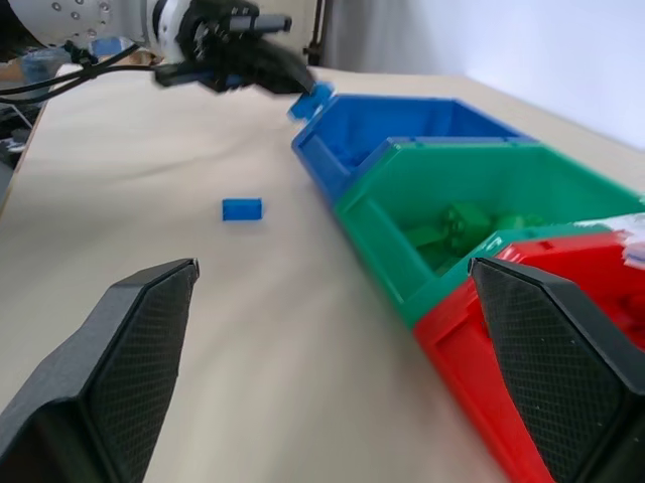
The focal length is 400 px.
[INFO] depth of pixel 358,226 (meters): 0.27
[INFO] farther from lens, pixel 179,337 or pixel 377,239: pixel 377,239
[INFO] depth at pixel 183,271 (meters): 0.09
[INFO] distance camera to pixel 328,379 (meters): 0.20
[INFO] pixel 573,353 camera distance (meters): 0.07
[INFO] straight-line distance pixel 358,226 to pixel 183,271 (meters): 0.19
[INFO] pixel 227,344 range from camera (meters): 0.22
